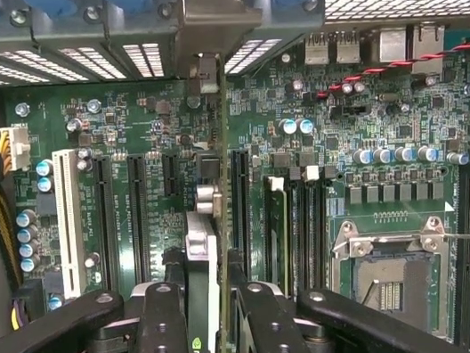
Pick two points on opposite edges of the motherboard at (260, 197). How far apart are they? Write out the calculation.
Real size ≈ 27.5 cm
Edges: (16, 197), (458, 197)
Apparent size = 458 - 16 = 442 px
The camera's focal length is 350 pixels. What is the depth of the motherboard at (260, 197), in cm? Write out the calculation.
Depth = focal length * real size / apparent size = 350 * 27.5 / 442 = 21.8 cm
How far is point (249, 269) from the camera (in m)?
0.215
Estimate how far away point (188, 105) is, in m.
0.208
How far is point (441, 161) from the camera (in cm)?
21.8
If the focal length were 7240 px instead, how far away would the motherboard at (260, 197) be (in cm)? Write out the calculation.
Depth = focal length * real size / apparent size = 7240 * 27.5 / 442 = 450.5 cm
